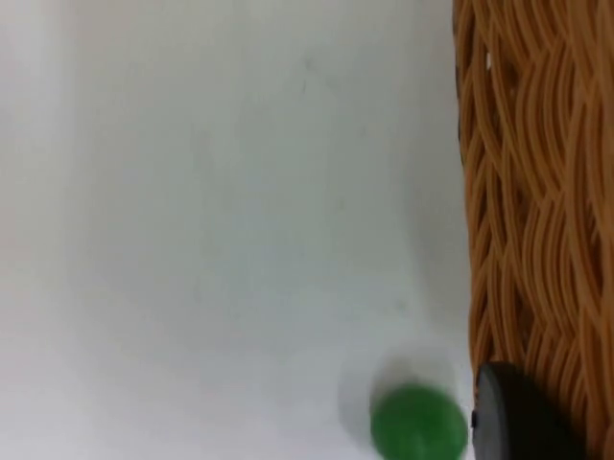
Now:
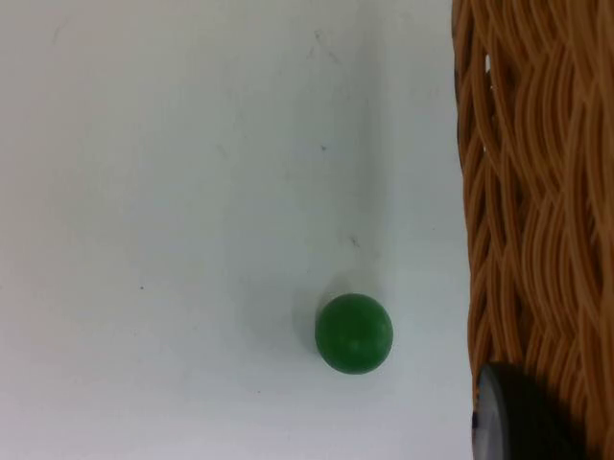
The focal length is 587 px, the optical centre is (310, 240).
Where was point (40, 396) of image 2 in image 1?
out of view
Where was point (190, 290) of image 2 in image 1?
[207, 415]
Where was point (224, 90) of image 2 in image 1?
[201, 153]
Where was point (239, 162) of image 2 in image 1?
[238, 239]
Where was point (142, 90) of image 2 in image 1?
[98, 183]
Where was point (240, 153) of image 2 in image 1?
[237, 228]
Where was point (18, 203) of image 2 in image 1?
out of view
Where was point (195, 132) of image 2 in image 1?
[175, 217]
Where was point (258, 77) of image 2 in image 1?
[242, 123]
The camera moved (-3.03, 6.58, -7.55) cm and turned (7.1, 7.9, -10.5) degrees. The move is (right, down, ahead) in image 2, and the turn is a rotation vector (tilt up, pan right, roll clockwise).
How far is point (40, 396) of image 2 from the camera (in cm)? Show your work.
In image 1: out of view, so can't triangulate
Estimated depth ≈ 27.2 cm
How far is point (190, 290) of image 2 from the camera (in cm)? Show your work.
In image 1: (207, 415)
Lens distortion: small
Corrected for the turn = (207, 415) rotated by (-7.1, -7.9, 10.5) degrees = (74, 474)
Shift in y = 474 − 290 = 184 px
Pixels from centre = 474 − 240 = 234 px
Depth = (focal length × move down − pixels from centre × move ahead) ÷ shift = (587 × 6.58 − 234 × (-7.55)) ÷ 184 = (3862.46 − (-1766.7)) ÷ 184 = 5629.16 ÷ 184 = 30.6 cm
